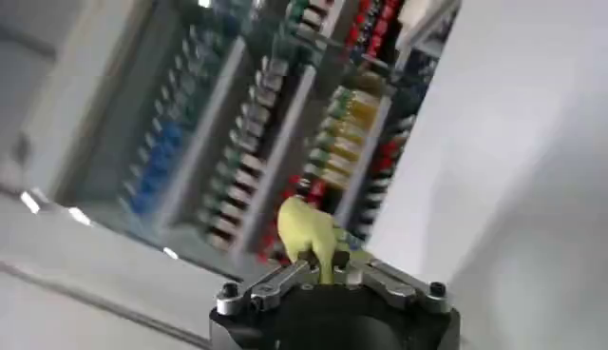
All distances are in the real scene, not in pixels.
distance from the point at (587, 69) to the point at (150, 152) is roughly 145 centimeters
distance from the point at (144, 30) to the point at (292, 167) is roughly 93 centimeters
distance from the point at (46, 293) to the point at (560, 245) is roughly 242 centimeters
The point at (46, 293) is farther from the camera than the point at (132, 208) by 46 centimeters.
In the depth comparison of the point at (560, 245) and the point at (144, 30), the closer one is the point at (560, 245).
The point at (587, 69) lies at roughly 27 centimeters from the camera.
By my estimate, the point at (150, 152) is 139 centimeters from the camera.
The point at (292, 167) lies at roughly 165 centimeters from the camera.
